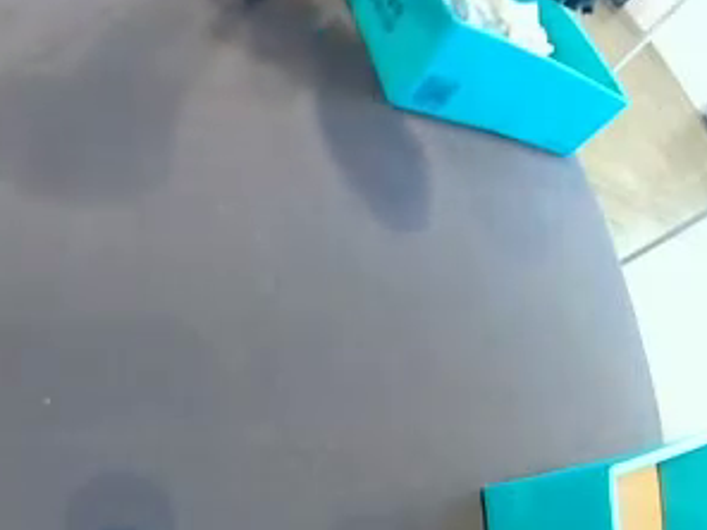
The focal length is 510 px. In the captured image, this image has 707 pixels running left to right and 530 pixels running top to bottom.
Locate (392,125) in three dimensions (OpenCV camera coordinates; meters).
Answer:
(0.048, -0.157, 0.548)

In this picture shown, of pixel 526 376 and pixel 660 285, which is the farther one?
pixel 660 285

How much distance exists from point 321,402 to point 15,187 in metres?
0.305

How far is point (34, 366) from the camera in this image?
290mm

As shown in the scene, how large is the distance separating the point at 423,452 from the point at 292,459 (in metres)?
0.113

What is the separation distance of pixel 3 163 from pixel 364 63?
0.414 metres

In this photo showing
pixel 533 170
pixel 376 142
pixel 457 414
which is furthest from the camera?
pixel 533 170

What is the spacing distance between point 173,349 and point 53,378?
89 mm

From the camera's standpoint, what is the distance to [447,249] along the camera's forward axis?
492 millimetres

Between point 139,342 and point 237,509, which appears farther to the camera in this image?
point 139,342

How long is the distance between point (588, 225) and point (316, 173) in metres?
0.393

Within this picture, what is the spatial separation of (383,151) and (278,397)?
28.6cm

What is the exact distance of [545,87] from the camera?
548 millimetres

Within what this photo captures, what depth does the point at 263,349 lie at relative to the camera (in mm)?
367

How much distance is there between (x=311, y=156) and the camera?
1.562 feet

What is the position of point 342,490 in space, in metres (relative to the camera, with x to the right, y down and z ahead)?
(-0.004, 0.163, 0.342)

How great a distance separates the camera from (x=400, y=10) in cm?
53.1

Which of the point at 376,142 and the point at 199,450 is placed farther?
the point at 376,142

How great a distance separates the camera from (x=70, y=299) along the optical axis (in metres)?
0.323

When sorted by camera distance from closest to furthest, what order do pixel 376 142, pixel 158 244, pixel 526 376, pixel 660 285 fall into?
pixel 158 244, pixel 526 376, pixel 376 142, pixel 660 285

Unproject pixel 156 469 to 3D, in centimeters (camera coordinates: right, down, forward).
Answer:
(-13.0, 13.3, 29.4)

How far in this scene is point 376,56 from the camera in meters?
0.584

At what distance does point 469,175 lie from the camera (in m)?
0.562
